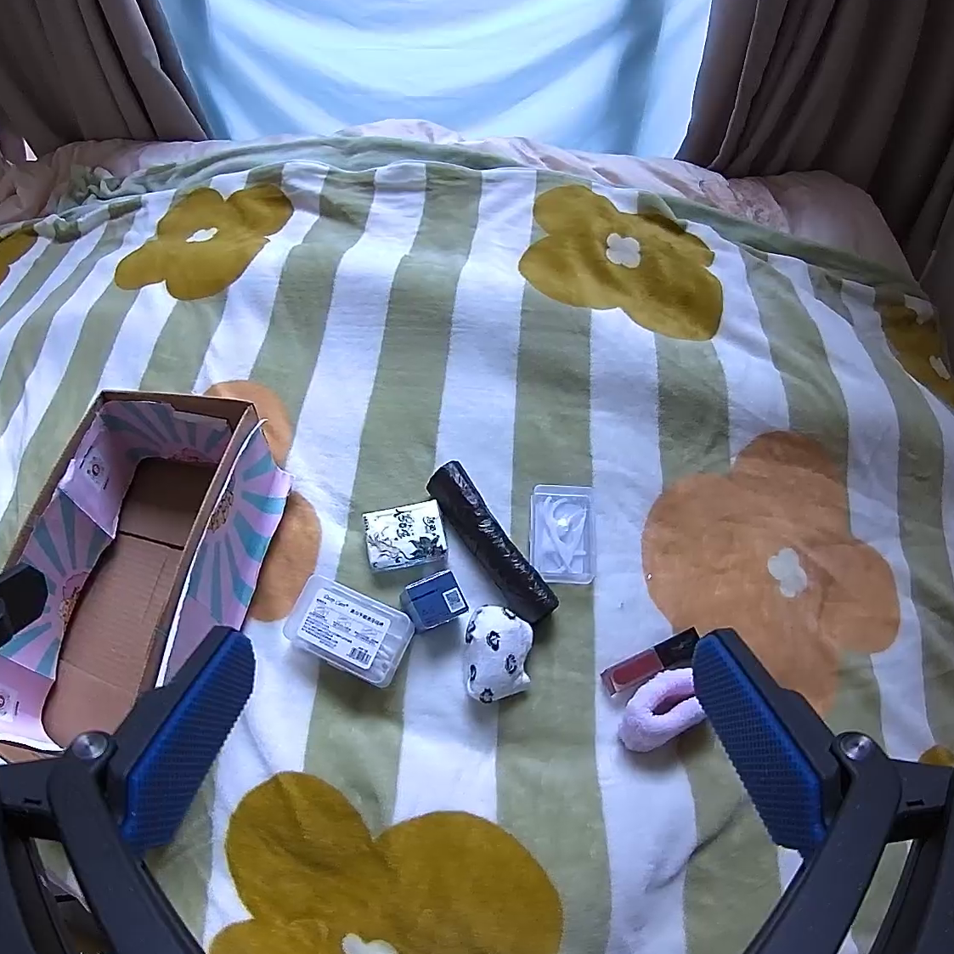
Looking through the camera, which side of the pink scrunchie does the panda-print pouch not sit on, left or right?
right
To list the red lipstick after the floral packet at 407,535 when naming things across the image from one edge to the other, which edge, right or left, do you begin at?
left
The arm sets a ruler down so it separates the red lipstick from the floral packet at 407,535. Which side of the ruler is the red lipstick on in the image, right or left?
right
Going left to right through the image, is the pink scrunchie the first of the black roll and the pink scrunchie you would count?
no
